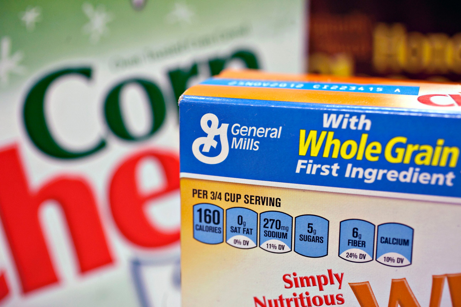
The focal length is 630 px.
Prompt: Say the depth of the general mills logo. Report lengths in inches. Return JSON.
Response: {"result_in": 9.4}

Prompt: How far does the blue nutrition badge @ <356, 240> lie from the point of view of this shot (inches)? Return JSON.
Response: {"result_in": 9.3}

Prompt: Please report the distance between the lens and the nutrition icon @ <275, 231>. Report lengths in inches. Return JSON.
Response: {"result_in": 9.5}

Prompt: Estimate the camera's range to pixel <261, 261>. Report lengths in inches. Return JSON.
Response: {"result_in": 9.6}

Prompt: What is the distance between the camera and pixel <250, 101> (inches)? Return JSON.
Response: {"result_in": 9.2}

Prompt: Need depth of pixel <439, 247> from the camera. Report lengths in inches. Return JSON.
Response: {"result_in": 9.0}

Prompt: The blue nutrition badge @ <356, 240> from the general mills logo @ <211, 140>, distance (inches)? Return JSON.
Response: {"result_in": 2.6}

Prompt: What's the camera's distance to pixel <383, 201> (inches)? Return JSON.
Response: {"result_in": 9.0}

